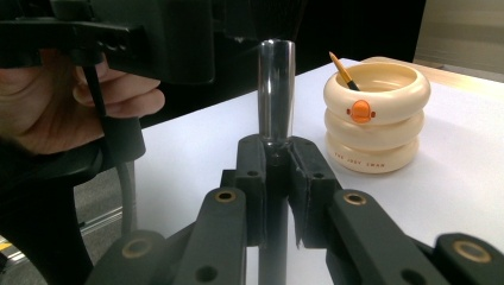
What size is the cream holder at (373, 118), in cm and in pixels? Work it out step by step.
Physical size ≈ 12.6 cm
Edges: (376, 63), (376, 172)
Size in pixels = 172 − 63 = 109 px
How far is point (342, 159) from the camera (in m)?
0.293
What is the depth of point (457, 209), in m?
0.234
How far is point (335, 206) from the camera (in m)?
0.067
